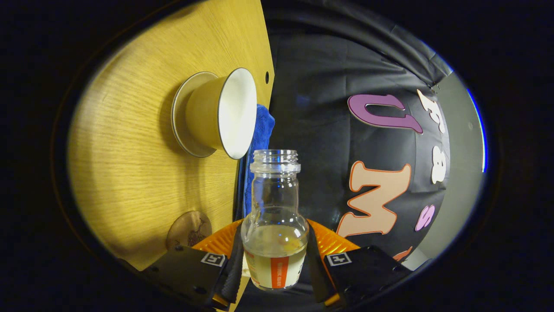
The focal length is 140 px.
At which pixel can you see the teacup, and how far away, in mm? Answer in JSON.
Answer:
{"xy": [218, 114], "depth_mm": 97}

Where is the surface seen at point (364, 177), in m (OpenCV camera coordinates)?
(0.333, 0.079, 0.453)

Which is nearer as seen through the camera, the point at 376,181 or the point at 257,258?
the point at 257,258

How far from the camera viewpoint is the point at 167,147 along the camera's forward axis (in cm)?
11.5

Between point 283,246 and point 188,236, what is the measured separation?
0.516 ft

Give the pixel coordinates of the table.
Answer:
(130,165)

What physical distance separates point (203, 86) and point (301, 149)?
1.468 ft

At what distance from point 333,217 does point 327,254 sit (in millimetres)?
478

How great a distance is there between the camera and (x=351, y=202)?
456 millimetres

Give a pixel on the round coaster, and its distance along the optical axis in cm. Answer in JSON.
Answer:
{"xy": [189, 229], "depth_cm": 14.6}

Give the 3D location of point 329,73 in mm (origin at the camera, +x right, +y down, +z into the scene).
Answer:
(233, -440, 479)

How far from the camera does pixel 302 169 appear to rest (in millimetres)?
508

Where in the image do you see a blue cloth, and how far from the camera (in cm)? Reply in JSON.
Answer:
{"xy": [260, 143], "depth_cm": 38.0}

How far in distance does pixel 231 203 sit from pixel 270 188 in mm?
254

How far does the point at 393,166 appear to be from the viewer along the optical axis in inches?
17.09

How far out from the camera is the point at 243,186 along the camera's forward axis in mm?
320

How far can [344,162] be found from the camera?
0.48 m

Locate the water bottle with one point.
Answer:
(275, 242)

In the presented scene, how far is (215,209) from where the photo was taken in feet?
0.77

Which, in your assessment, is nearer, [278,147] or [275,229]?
[275,229]

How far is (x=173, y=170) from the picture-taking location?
12.9 cm

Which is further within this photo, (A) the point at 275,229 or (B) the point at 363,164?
(B) the point at 363,164
